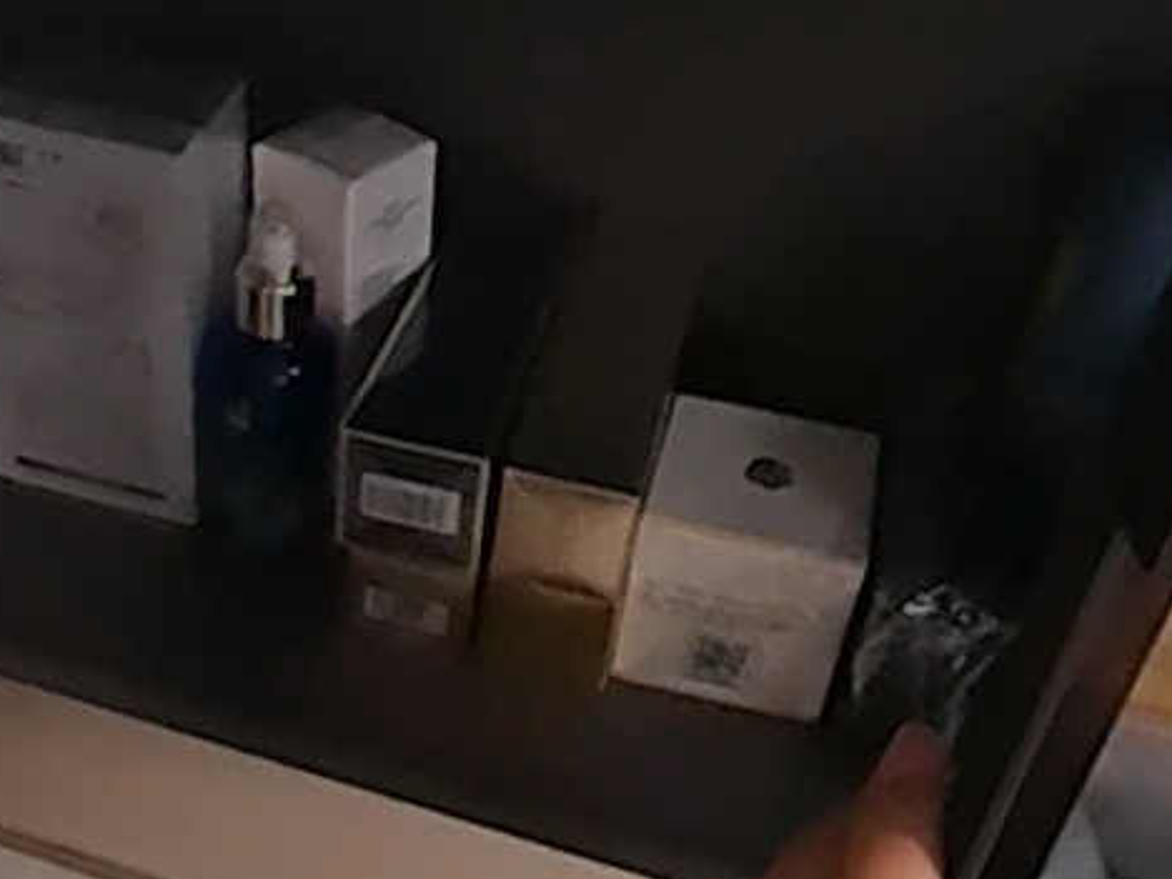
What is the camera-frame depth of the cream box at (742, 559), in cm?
59.1
